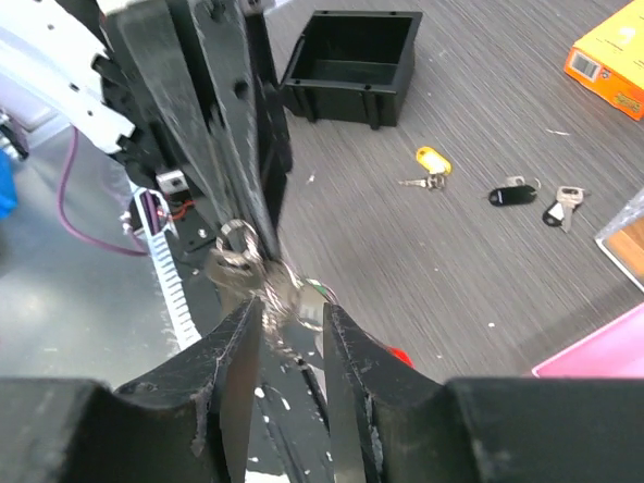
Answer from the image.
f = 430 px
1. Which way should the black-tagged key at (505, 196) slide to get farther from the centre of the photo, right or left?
Right.
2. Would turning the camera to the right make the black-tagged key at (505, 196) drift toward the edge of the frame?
No.
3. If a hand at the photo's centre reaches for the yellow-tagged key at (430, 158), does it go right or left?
Right.
